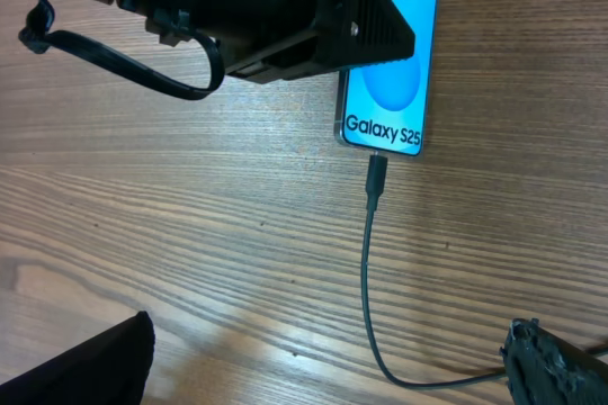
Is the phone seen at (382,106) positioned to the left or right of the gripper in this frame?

Right.

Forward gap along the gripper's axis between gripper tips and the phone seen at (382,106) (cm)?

About 15.1 centimetres.

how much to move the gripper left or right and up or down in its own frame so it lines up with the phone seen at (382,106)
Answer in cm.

Right 3.1 centimetres and up 3.2 centimetres.

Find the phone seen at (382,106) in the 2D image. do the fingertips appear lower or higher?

Lower.

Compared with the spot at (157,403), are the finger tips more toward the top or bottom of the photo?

Top.

